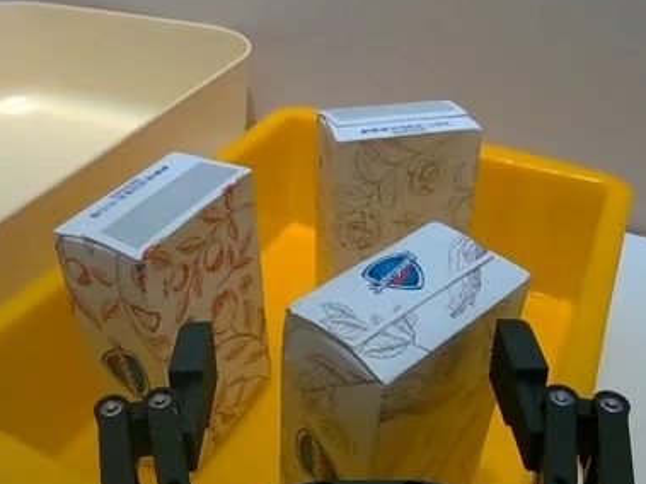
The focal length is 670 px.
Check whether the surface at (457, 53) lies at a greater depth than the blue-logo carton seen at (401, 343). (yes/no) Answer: Yes
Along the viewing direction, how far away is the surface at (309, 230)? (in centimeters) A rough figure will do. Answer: It's roughly 38 cm from the lens.
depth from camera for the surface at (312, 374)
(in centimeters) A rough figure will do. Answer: 17 cm, roughly.
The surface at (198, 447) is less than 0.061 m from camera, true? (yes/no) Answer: No
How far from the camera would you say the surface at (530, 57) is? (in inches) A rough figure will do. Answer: 15 in, roughly.
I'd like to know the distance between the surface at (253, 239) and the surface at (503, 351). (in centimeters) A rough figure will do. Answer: The distance is about 11 cm.
